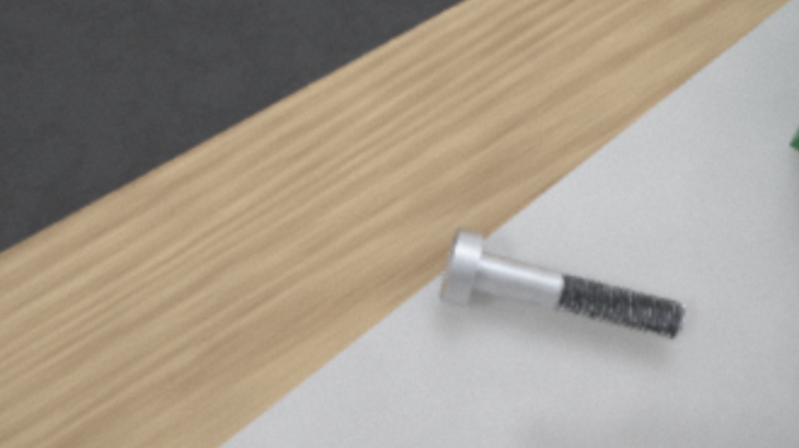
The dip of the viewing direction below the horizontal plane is 73°.
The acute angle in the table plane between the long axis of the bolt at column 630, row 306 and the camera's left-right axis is 15°.
